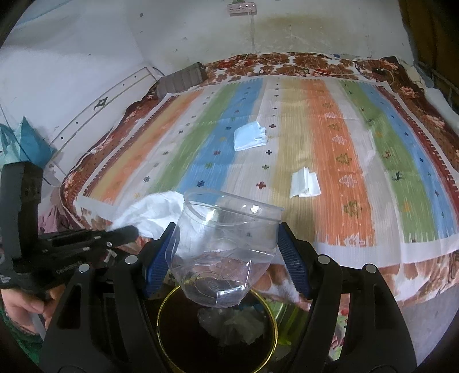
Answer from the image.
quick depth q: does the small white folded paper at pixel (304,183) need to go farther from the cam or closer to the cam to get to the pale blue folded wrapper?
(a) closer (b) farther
(b)
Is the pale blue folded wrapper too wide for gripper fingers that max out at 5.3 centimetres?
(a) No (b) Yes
(b)
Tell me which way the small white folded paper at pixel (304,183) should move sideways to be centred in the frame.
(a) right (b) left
(b)
